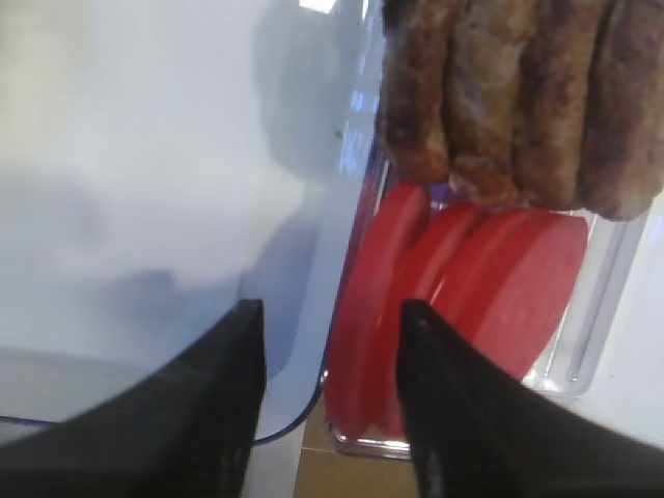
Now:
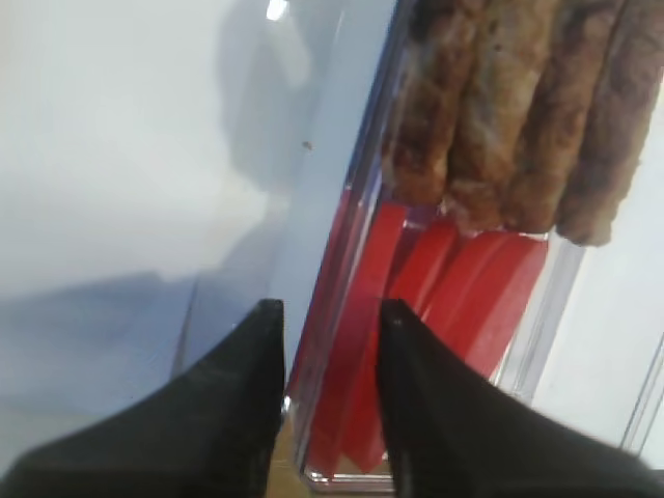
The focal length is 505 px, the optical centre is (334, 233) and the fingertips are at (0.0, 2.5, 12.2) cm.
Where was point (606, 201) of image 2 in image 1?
[625, 172]
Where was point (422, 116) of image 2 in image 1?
[404, 96]
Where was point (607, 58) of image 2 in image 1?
[606, 27]
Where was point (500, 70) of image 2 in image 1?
[478, 47]
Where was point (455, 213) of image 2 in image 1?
[466, 189]
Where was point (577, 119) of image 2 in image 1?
[568, 89]
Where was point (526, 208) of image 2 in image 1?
[537, 181]
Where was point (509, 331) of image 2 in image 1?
[553, 313]
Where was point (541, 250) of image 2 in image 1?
[579, 228]
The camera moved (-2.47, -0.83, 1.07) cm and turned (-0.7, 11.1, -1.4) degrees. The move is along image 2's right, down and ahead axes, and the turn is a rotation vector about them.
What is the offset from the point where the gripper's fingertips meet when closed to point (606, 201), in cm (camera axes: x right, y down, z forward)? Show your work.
Match in image 1: (625, 172)
Lens distortion: small
Without the rotation = (625, 172) rotated by (0.7, -11.1, 1.4) degrees = (508, 177)
Shift in x = 508 - 606 = -98 px
Pixels from centre = 508 - 334 = 174 px
Depth = (focal length * move right - pixels from centre * move ahead) / shift = (505 * (-2.47) - 174 * 1.07) / (-98) = (-1247.35 - 186.18) / (-98) = -1433.53 / (-98) = 14.6 cm
Right of the camera = (x - centre x) * depth / focal length = (606 - 334) * 14.6 / 505 = 7.9 cm
Down from the camera = (y - centre y) * depth / focal length = (201 - 233) * 14.6 / 505 = -0.9 cm
Offset = (right, down, depth) - fingertips = (7.9, -0.9, 14.6) - (0.0, 2.5, 12.2) = (7.9, -3.4, 2.4) cm
If I closed now, would that point be between the fingertips? no
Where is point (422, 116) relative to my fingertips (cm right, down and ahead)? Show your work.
Match in image 1: (404, 96)
Lens distortion: small
Without the rotation = (404, 96) rotated by (0.7, -11.1, 1.4) degrees = (309, 91)
Shift in x = 309 - 422 = -113 px
Pixels from centre = 309 - 334 = -25 px
Depth = (focal length * move right - pixels from centre * move ahead) / shift = (505 * (-2.47) - (-25) * 1.07) / (-113) = (-1247.35 - (-26.75)) / (-113) = -1220.6 / (-113) = 10.8 cm
Right of the camera = (x - centre x) * depth / focal length = (422 - 334) * 10.8 / 505 = 1.9 cm
Down from the camera = (y - centre y) * depth / focal length = (116 - 233) * 10.8 / 505 = -2.5 cm
Offset = (right, down, depth) - fingertips = (1.9, -2.5, 10.8) - (0.0, 2.5, 12.2) = (1.9, -5.0, -1.4) cm
If I closed now, would that point be between the fingertips? no
